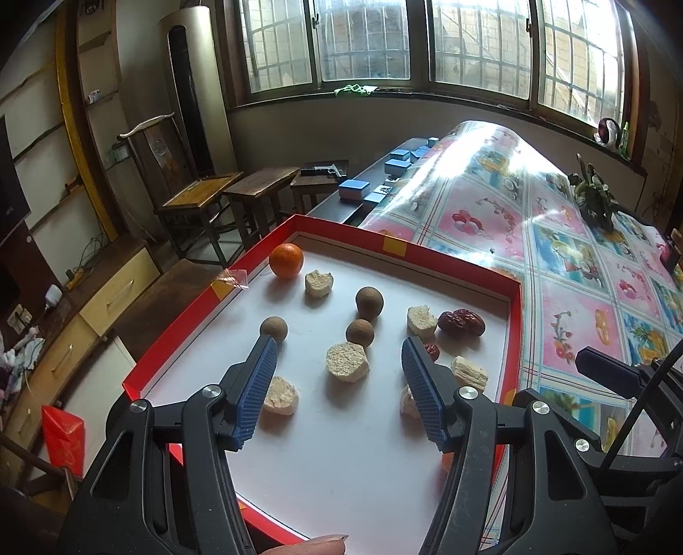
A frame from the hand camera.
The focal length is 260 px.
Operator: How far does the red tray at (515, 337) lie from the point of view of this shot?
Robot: It's 18.2 cm away.
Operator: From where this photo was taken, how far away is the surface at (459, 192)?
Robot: About 34.6 cm.
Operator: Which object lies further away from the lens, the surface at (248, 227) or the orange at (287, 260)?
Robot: The surface at (248, 227), by depth.
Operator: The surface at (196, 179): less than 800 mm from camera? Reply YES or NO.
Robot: NO
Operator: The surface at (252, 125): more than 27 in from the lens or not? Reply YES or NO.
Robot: YES
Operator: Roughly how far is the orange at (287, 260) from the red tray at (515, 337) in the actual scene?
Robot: Best guess: 21.8 cm.
